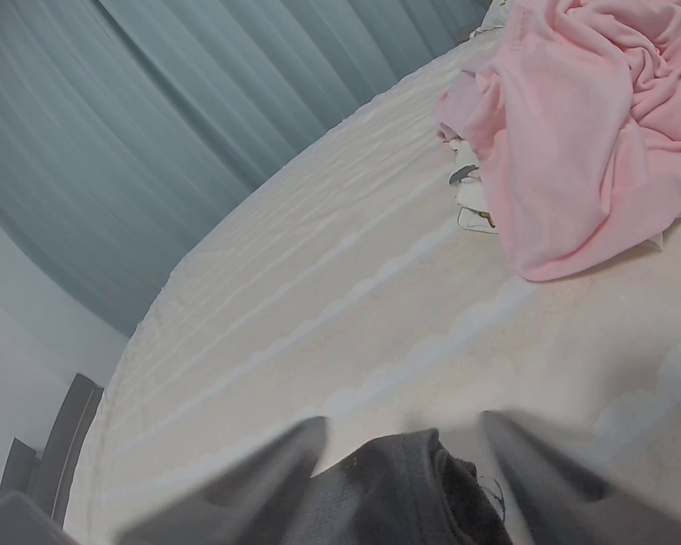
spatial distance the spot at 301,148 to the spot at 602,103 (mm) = 1394
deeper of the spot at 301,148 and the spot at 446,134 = spot at 301,148
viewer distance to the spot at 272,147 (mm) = 1322
